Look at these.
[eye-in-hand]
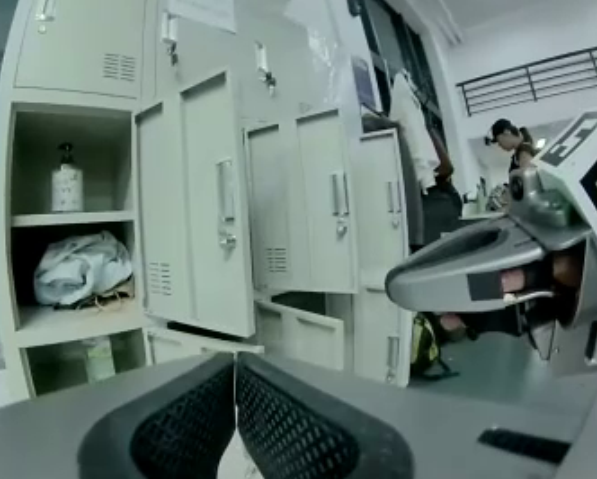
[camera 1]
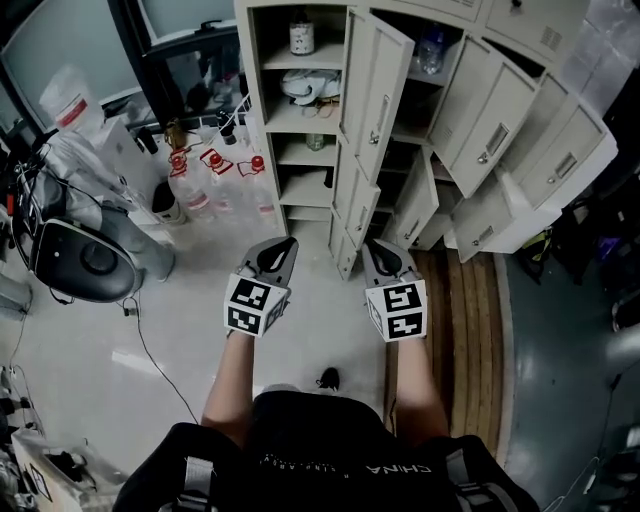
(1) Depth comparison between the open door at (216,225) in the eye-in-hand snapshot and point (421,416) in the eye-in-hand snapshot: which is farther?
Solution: The open door at (216,225) in the eye-in-hand snapshot.
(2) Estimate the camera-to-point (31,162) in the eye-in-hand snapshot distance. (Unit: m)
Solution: 0.436 m.
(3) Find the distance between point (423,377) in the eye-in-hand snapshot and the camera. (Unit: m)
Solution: 1.356 m.
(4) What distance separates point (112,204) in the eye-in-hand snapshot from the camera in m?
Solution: 0.687 m.
